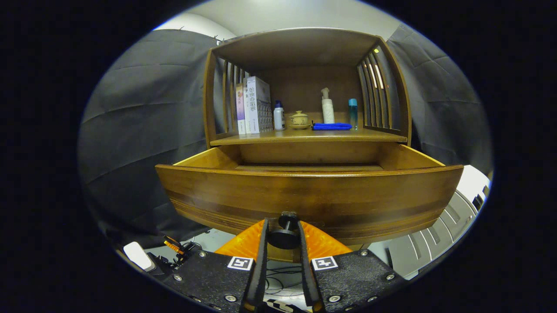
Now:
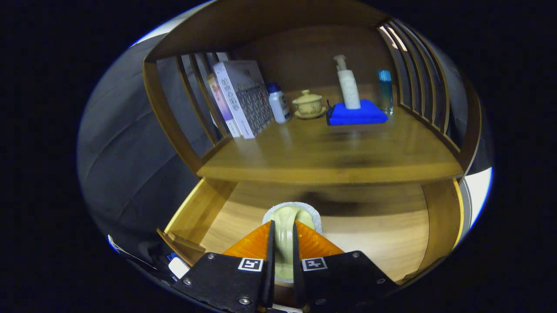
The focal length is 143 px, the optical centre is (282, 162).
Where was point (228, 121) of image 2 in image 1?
[240, 120]
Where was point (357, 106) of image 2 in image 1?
[332, 122]
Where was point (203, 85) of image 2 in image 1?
[232, 89]
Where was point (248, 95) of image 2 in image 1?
[261, 104]
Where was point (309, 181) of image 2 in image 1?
[303, 137]
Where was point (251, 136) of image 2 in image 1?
[257, 132]
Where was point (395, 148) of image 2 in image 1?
[355, 133]
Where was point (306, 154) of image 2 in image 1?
[299, 134]
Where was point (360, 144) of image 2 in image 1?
[332, 132]
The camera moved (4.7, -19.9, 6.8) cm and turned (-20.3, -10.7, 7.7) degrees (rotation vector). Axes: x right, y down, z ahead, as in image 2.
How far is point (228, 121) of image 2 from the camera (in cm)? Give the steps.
Same point in image 1: (240, 120)
Lens distortion: too large to triangulate
Estimated depth: about 37.0 cm
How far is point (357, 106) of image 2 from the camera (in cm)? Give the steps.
Same point in image 1: (332, 122)
Lens distortion: too large to triangulate
Estimated depth: about 31.2 cm
